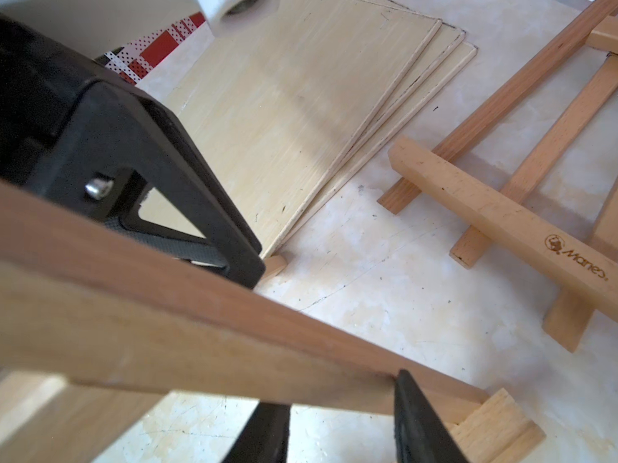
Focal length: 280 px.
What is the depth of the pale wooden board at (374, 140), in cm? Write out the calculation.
Real span ≈ 24.5 cm
Opposite edges: (306, 209), (471, 44)
Span in the image = √((471 − 306)² + (209 − 44)²) = 233 px
Distance = focal length × real span ÷ span in the image = 280 × 24.5 ÷ 233 = 29.4 cm
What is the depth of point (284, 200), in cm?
28.9
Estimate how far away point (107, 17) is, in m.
0.093
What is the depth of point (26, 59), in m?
0.071
